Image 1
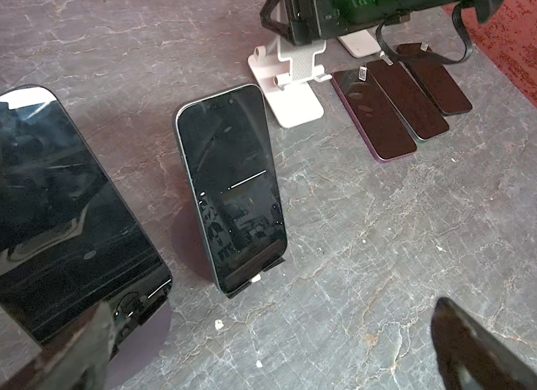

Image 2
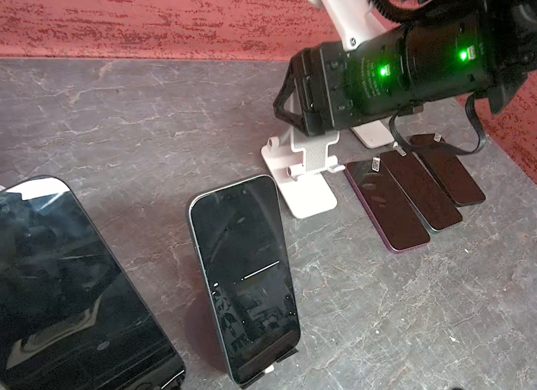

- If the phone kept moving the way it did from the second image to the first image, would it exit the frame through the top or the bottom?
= the top
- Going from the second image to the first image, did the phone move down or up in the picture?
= up
